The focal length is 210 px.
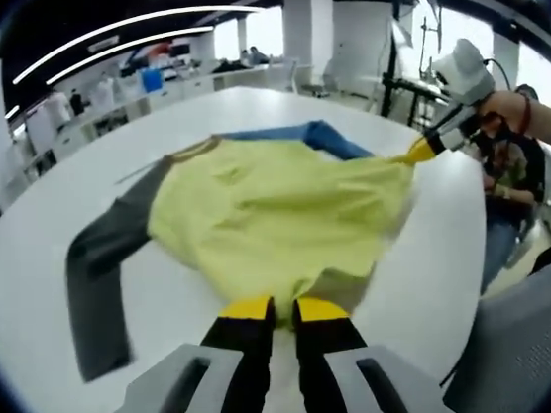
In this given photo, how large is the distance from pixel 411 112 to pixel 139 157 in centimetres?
197.2

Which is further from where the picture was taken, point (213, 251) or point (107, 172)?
point (107, 172)

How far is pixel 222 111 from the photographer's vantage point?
0.636 meters

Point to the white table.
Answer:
[75,163]

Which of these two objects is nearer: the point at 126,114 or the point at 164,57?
the point at 126,114

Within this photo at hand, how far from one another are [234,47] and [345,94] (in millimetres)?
3359

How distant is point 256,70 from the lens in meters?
2.325

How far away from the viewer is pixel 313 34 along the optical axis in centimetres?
290.5

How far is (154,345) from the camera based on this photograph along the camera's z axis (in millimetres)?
133

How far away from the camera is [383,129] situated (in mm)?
491

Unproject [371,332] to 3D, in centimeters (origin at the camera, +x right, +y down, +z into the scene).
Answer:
(8.0, 10.6, 14.1)

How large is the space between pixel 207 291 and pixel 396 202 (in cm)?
23.0

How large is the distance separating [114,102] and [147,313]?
240.1 centimetres

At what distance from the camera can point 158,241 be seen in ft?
0.741

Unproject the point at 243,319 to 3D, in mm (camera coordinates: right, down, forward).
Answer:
(-15, 52, 87)

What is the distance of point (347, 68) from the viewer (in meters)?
3.802

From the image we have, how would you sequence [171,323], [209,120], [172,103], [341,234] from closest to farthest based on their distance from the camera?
[171,323]
[341,234]
[209,120]
[172,103]

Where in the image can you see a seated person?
(511, 183)

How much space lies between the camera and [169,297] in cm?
17.2
